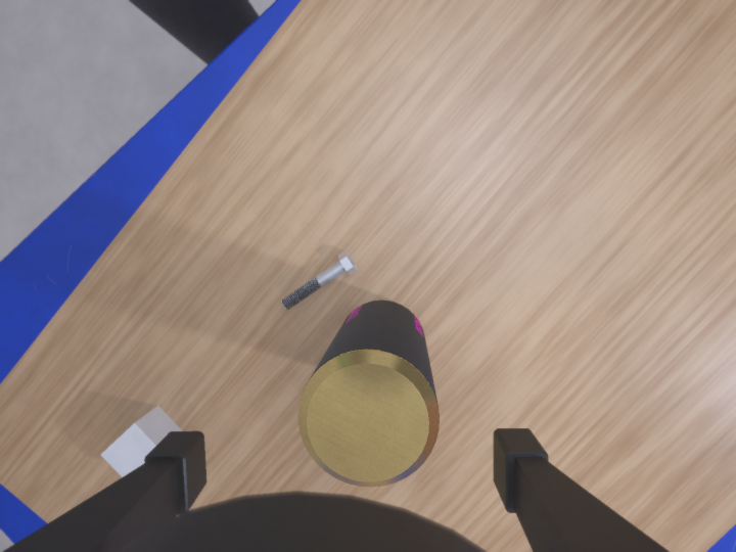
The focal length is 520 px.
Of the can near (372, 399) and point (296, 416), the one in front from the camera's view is the can near (372, 399).
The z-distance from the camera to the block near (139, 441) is 30.8 cm.
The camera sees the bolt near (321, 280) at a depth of 31.1 cm.
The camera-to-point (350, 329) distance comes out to 24.1 cm.
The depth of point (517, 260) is 31.2 cm.
